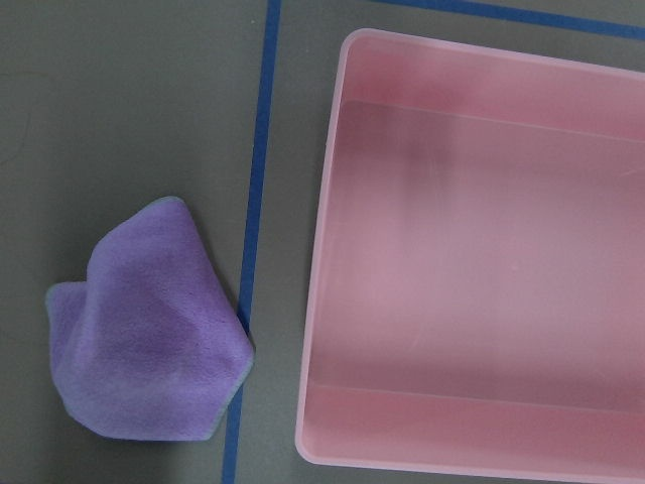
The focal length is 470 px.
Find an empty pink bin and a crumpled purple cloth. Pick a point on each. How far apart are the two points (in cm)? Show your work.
Empty pink bin: at (475, 261), depth: about 36.2 cm
Crumpled purple cloth: at (152, 342), depth: about 28.9 cm
Gap in the image plane: about 22.9 cm
Depth gap = 36.2 - 28.9 = 7.3 cm
Straight-line distance = sqrt(gap in the image plane^2 + depth gap^2) = sqrt(22.9^2 + 7.3^2) = 24.0 cm
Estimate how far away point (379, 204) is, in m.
0.355
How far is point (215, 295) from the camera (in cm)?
32.5
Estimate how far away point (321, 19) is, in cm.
35.1
